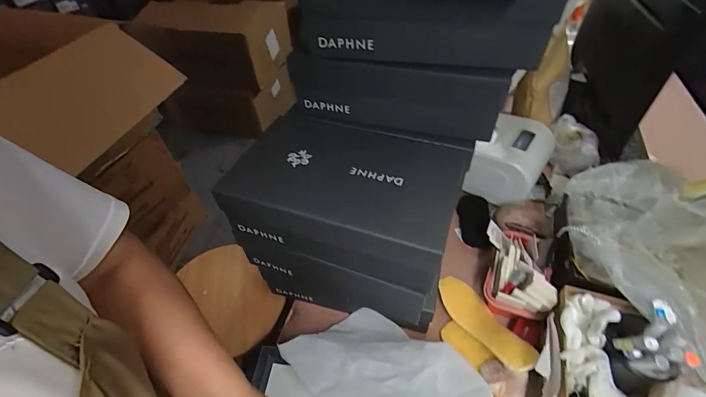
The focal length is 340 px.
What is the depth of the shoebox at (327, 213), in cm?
48.6
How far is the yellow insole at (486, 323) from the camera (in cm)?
55.9
